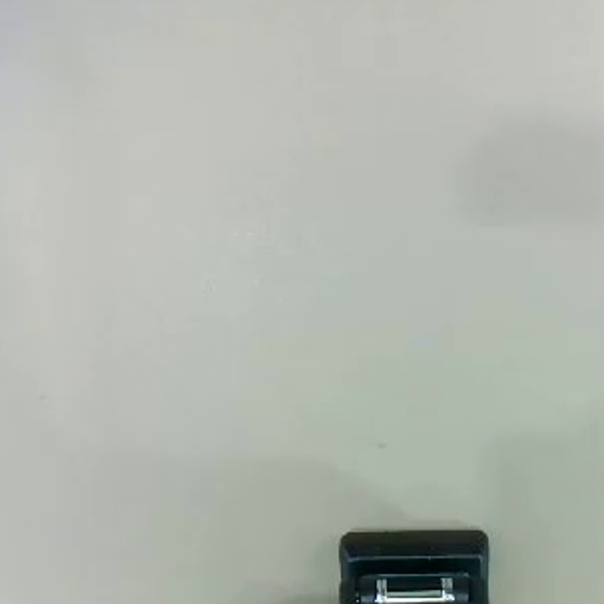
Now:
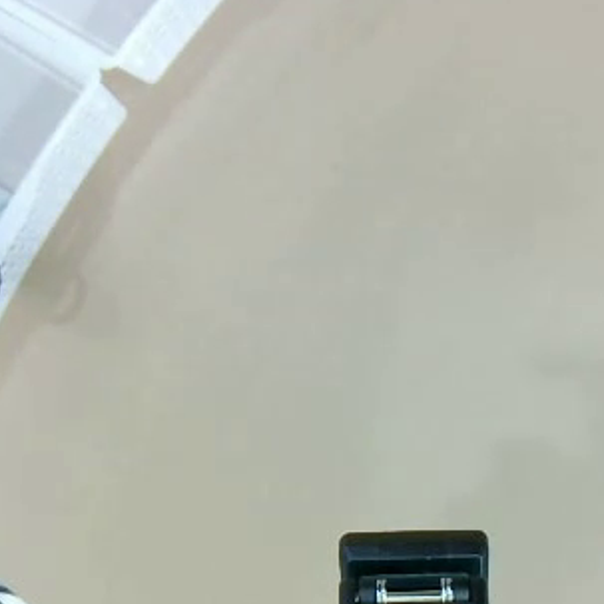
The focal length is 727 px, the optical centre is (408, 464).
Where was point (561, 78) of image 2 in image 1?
out of view
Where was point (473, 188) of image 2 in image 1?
out of view
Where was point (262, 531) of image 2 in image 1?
out of view
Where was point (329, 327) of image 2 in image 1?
out of view
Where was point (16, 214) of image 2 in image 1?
out of view
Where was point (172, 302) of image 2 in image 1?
out of view
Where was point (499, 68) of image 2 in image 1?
out of view
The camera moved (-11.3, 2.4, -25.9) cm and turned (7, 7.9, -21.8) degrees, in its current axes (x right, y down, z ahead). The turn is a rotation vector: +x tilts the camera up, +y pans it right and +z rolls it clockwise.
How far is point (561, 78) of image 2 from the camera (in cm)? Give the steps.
Same point in image 1: out of view, so can't triangulate
Estimated depth ≈ 36.6 cm
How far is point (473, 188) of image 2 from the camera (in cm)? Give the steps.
Same point in image 1: out of view, so can't triangulate
Estimated depth ≈ 38.0 cm
